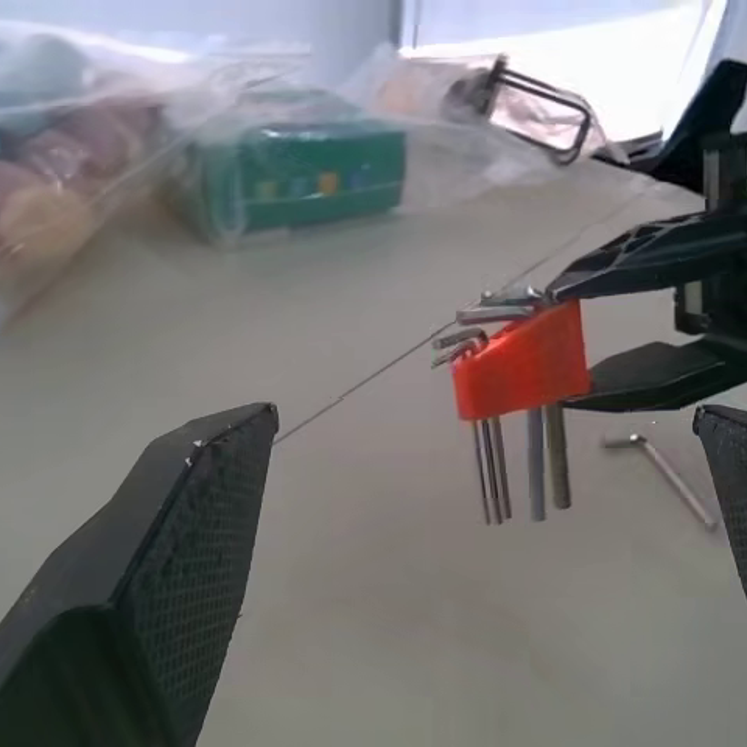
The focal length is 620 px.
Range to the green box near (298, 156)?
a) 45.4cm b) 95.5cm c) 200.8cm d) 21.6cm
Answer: a
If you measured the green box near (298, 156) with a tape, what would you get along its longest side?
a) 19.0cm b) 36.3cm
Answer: a
